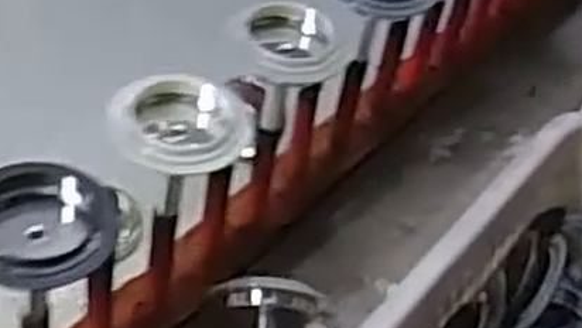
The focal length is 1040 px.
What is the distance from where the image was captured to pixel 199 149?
0.59 metres

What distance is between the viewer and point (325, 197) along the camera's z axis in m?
0.79

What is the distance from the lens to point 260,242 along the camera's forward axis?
0.75 m

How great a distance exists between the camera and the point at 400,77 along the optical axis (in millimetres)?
856

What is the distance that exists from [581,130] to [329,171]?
189 millimetres

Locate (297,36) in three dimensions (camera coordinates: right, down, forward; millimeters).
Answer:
(4, -83, 667)

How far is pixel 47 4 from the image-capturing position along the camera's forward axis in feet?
3.10

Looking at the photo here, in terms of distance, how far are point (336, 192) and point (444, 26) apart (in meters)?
0.17

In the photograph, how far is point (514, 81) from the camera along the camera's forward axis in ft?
3.03

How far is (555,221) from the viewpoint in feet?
2.58

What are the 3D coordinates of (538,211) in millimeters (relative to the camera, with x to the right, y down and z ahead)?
(189, 36, 789)

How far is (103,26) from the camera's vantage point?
0.95 meters

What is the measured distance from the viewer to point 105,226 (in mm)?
541

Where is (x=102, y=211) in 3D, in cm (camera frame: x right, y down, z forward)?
(-9.6, 2.4, 54.2)
